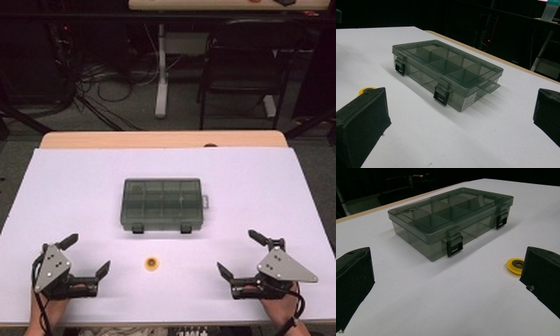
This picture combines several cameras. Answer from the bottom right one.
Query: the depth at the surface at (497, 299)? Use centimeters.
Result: The surface at (497, 299) sits about 16.6 centimeters away.
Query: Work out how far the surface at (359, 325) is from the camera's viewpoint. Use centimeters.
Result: Somewhere near 14.4 centimeters.
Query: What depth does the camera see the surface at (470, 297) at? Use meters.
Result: About 0.170 meters from the camera.
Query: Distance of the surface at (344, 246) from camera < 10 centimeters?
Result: No
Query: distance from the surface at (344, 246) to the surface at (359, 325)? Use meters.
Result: approx 0.182 meters
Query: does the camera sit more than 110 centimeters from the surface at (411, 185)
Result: Yes
